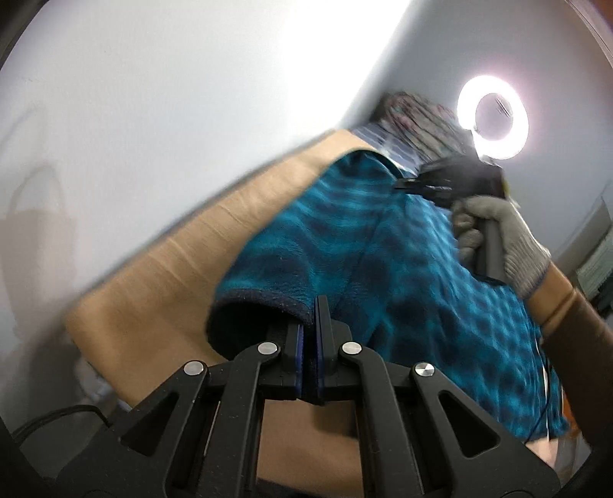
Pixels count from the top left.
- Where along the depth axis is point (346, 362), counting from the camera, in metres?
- Along the camera's viewing axis, point (346, 362) is 0.071 metres out.
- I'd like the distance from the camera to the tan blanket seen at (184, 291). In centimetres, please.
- The z-distance from the camera to the tan blanket seen at (184, 291) is 15.6 centimetres.
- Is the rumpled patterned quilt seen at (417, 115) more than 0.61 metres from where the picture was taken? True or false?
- true
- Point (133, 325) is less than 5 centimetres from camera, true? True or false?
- false
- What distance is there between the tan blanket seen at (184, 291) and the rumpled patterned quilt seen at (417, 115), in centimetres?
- The estimated distance from the rumpled patterned quilt seen at (417, 115) to the tan blanket seen at (184, 291) is 119.6 centimetres.
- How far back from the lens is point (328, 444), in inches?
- Seen from the camera, point (328, 444) lies at a depth of 4.7 inches.
